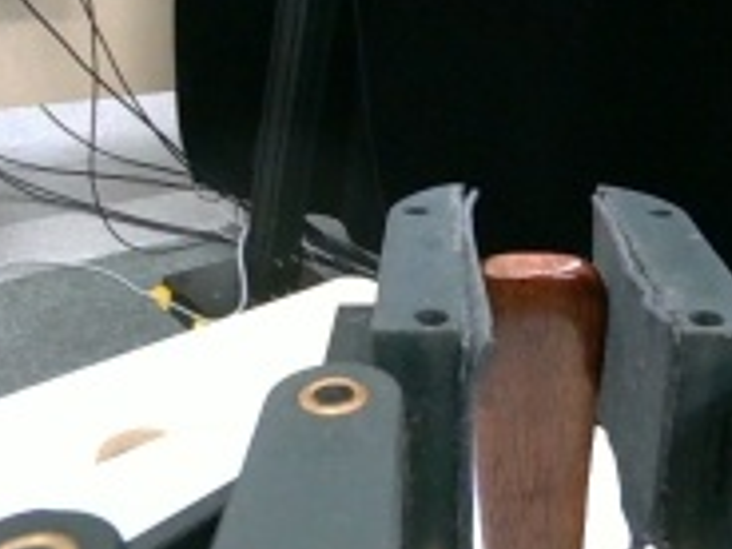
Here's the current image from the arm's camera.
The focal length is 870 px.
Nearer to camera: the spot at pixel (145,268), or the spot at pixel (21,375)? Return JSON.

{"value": "spot at pixel (21,375)"}

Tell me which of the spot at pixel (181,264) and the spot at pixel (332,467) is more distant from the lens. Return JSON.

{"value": "spot at pixel (181,264)"}

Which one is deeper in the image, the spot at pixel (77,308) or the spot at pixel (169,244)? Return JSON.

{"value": "spot at pixel (169,244)"}

